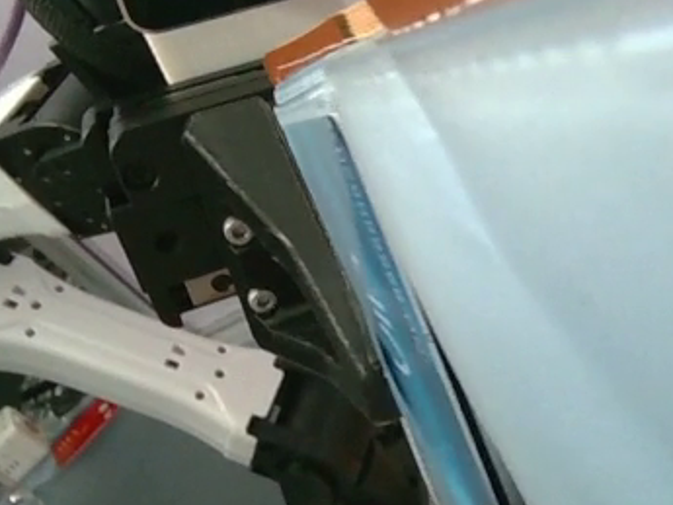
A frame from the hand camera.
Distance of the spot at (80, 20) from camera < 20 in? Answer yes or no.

yes

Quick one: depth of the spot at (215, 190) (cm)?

About 17.4 cm.

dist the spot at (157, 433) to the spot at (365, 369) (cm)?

It's about 71.8 cm.

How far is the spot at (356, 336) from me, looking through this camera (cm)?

About 13.7 cm from the camera.

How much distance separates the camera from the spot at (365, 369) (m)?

Estimated at 0.135 m.

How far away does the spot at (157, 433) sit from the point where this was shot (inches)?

The depth is 31.8 in.

